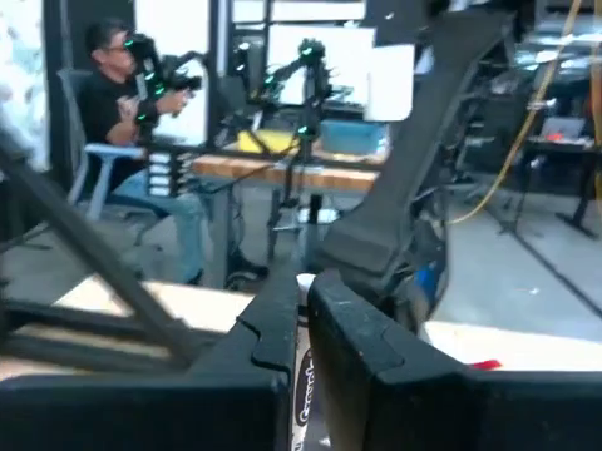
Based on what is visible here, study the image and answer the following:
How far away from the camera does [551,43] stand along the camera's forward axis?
371.6 centimetres

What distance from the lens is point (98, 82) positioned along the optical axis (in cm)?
179.4

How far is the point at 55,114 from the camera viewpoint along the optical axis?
2.73m

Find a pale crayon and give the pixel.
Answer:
(302,371)

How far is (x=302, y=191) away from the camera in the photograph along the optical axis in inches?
54.72

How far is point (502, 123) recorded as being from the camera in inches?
139.52

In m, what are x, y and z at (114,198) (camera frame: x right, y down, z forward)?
(-0.907, -0.131, 1.917)

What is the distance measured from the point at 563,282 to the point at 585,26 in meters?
2.41

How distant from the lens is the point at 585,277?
283.8 centimetres

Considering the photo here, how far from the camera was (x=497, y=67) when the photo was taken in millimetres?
373

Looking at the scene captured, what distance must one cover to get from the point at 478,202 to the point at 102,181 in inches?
134.29

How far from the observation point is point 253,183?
4.634ft

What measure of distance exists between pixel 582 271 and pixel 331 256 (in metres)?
3.23

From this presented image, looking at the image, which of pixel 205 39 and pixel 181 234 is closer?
pixel 205 39

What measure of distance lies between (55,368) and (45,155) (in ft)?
9.25

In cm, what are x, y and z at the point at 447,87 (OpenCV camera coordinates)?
(12.3, -11.7, 35.4)

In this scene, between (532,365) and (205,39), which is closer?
(532,365)

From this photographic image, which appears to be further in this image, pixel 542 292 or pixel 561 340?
pixel 542 292
